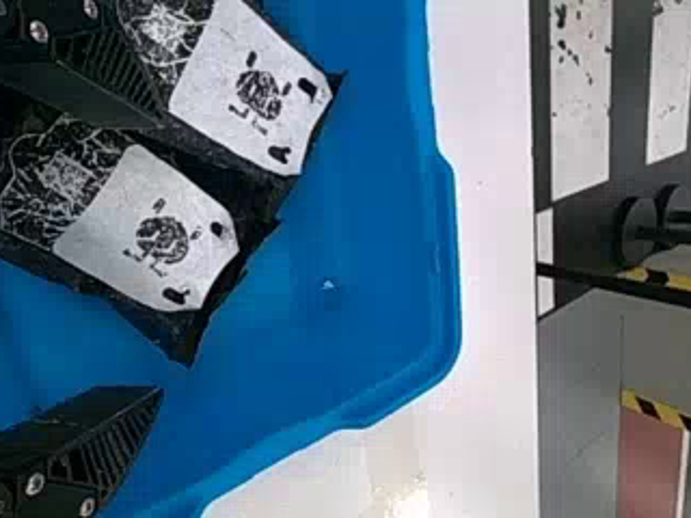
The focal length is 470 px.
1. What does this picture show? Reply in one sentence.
Two black packets with white printed fronts lie in a blue tray on a white surface, with black gripper fingers reaching in from the left.
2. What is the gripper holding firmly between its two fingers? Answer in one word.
Nothing
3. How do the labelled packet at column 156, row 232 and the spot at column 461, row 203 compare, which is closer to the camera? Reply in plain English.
It looks like the labelled packet at column 156, row 232 is nearer.
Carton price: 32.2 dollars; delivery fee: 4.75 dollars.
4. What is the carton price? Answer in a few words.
32.2 dollars
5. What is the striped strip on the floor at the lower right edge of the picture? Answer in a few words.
Yellow and black tape
